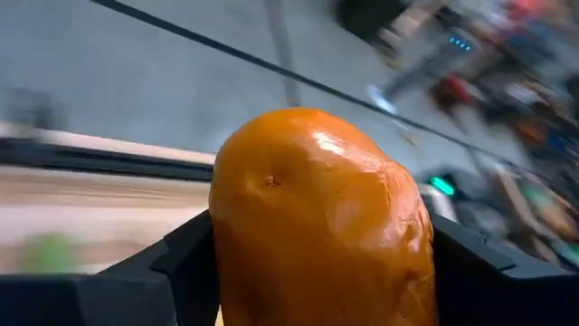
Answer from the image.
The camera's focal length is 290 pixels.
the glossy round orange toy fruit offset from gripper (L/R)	Left: 0.4 cm
